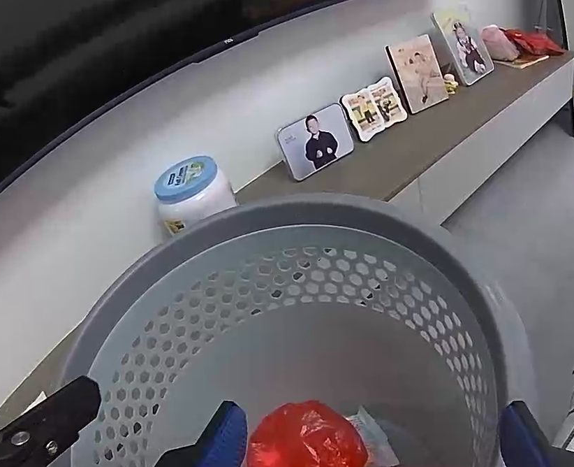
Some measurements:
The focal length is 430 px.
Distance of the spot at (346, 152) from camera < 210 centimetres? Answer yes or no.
yes
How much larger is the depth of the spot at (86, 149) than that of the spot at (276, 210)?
approximately 44.3 centimetres
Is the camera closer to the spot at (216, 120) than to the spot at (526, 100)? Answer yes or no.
yes
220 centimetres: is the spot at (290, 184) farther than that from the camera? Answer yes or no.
no
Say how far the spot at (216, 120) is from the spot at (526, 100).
approximately 89.3 centimetres
